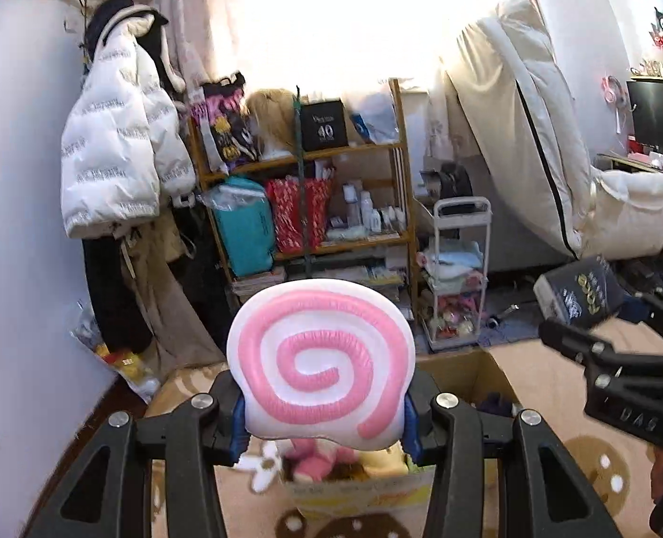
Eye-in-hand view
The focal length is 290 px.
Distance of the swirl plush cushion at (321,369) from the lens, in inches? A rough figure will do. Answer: Around 3 inches.
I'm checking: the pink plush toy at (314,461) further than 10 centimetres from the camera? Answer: Yes.
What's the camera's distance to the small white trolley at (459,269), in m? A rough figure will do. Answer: Around 0.88 metres.
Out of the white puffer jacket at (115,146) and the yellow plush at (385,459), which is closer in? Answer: The yellow plush.
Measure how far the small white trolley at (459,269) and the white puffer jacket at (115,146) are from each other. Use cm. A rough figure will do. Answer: Around 106 centimetres.
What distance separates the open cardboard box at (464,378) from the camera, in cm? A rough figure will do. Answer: Around 34 centimetres.
